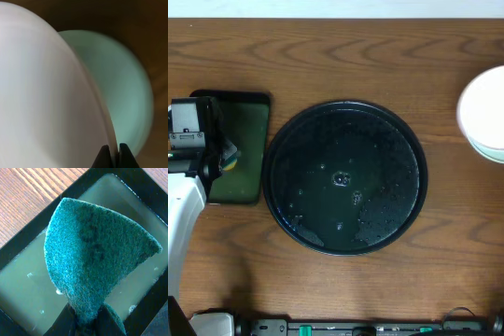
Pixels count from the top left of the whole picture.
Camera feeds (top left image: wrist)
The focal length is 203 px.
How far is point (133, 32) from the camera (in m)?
0.276
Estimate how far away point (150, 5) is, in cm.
27.9
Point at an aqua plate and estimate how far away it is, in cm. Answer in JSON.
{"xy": [126, 93], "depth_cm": 26.1}
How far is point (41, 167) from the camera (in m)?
0.125
